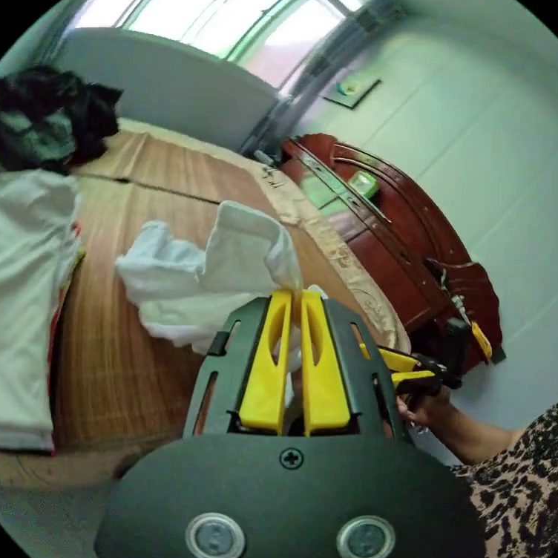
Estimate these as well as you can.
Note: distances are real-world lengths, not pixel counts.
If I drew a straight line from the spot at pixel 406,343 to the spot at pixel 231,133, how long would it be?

About 2778 mm.

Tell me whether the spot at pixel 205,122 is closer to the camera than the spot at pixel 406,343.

Nope.

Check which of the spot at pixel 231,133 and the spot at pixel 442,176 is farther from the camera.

The spot at pixel 231,133.

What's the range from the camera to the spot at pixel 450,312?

About 939 mm.

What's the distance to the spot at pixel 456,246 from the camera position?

About 1071 mm.

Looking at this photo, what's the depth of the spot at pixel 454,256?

About 1078 mm.

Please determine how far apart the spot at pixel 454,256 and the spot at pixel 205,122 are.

About 2701 mm.

